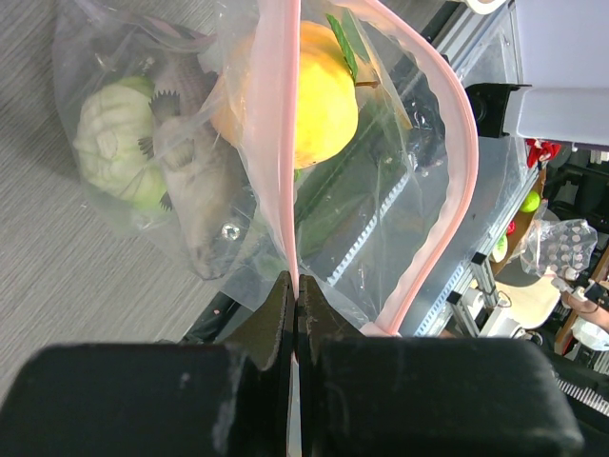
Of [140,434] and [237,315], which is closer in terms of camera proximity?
[140,434]

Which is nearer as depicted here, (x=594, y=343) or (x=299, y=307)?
(x=299, y=307)

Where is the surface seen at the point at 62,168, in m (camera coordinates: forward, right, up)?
(0.292, -0.192, 0.049)

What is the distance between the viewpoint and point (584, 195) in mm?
3159

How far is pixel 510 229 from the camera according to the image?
1345 mm

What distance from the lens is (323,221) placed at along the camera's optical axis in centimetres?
50.7

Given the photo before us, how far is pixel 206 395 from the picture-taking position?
3.0 cm

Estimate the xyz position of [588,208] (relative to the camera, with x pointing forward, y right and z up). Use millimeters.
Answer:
(3161, 2422, 186)

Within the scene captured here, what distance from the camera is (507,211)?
3.012 ft

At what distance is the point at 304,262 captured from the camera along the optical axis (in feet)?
1.670

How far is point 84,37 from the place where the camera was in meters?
0.274

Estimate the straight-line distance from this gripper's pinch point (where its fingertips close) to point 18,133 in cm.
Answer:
25.2

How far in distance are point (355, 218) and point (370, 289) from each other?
14.6 cm

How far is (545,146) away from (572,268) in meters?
0.719

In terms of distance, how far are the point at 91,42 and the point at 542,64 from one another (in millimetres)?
768

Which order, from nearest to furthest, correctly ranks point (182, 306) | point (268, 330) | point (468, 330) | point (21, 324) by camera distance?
1. point (268, 330)
2. point (21, 324)
3. point (182, 306)
4. point (468, 330)

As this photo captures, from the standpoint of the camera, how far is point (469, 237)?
823mm

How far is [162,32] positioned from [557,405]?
1.170 ft

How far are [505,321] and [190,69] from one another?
1.021 meters

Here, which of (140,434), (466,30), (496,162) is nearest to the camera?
(140,434)

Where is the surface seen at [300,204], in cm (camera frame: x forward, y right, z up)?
(47.6, -0.7, 3.4)

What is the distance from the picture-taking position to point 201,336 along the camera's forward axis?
0.447 m

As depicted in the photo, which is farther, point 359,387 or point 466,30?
point 466,30

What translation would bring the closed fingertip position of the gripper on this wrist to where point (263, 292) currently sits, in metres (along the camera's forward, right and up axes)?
(0.316, -0.049, -0.059)

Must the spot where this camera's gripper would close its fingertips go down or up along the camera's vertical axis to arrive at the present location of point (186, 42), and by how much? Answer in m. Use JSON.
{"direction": "up", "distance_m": 0.181}

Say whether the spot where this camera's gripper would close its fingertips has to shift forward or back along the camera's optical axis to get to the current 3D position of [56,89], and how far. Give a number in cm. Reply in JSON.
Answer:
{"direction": "forward", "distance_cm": 12.4}

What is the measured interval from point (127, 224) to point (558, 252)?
152.8 cm
